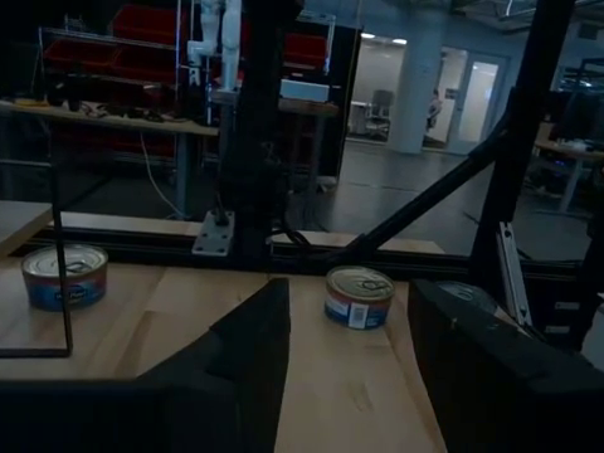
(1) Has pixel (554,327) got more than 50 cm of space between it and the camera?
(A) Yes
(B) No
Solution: (A)
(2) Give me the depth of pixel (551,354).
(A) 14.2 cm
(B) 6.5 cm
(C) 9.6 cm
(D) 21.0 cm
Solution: (B)
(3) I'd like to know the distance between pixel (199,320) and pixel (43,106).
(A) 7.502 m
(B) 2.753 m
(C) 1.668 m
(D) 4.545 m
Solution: (B)
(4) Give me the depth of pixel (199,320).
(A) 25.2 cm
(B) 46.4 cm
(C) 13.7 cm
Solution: (B)
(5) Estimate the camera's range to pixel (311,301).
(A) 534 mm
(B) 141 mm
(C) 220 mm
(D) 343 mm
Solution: (A)
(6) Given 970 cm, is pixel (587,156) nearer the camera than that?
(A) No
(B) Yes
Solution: (B)
